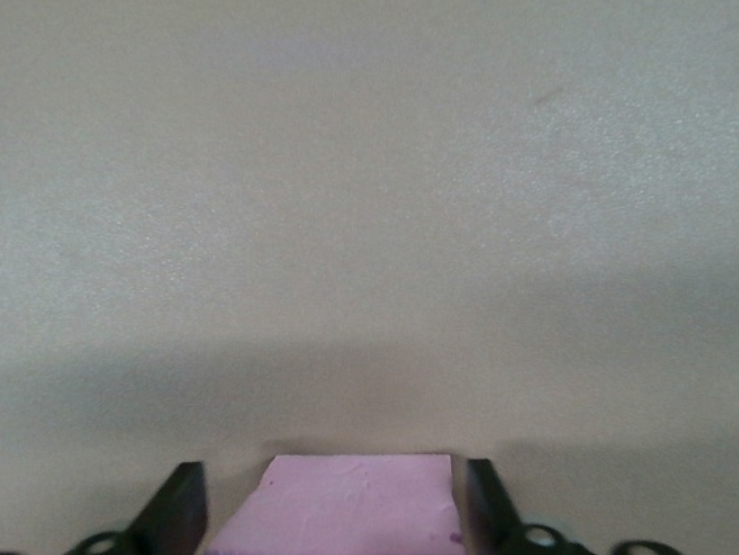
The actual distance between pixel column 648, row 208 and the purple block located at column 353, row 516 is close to 131 mm.
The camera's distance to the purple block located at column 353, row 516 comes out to 134 mm.
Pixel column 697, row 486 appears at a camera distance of 163 mm.
